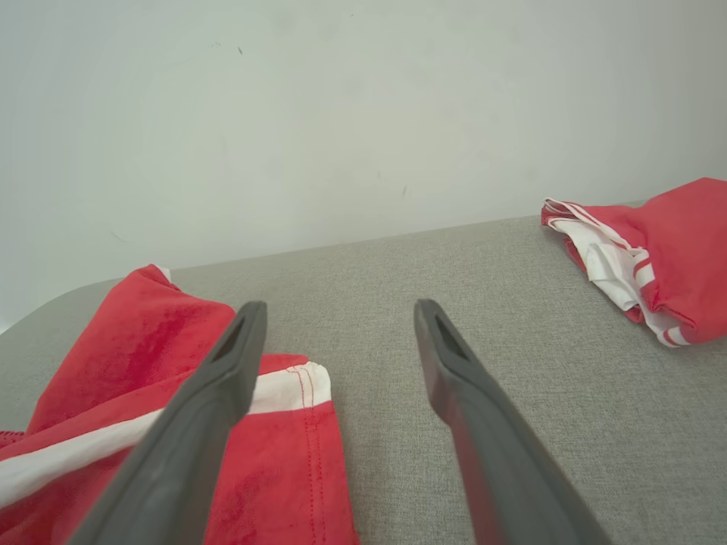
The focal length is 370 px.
[request] how far away is the surface at (x=24, y=482) from the camera in this shot
Measure in centimeters. Round it. Say it as you would aloud.
[reply] sixteen centimetres
[request] The surface at (x=25, y=180) or the surface at (x=658, y=343), which one's closer?
[reply] the surface at (x=658, y=343)
[request] What's the camera-distance offset of the surface at (x=157, y=131) beyond the surface at (x=555, y=348), in centimeters? Round it. Say it as you would aloud.
[reply] thirty-three centimetres
[request] What depth would a depth sensor at the camera report for the surface at (x=585, y=294), in centimeters? Round it. Say it as you would aloud.
[reply] twenty-six centimetres
[request] Camera distance of the surface at (x=25, y=129), in centimeters? Round it. Say it as you would aloud.
[reply] fifty-nine centimetres
